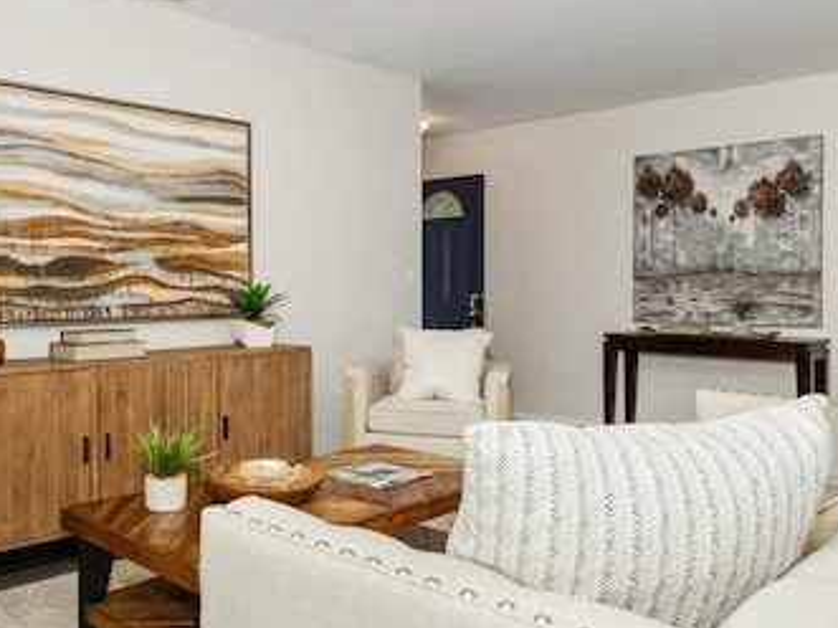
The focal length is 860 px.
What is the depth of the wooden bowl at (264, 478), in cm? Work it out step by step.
Edge pixels: (206, 478), (322, 483)
Real span ≈ 33.5 cm
Apparent span = √((322 − 206)² + (483 − 478)²) = 116 px
Distance = focal length × real span ÷ apparent span = 860 × 33.5 ÷ 116 = 248.4 cm
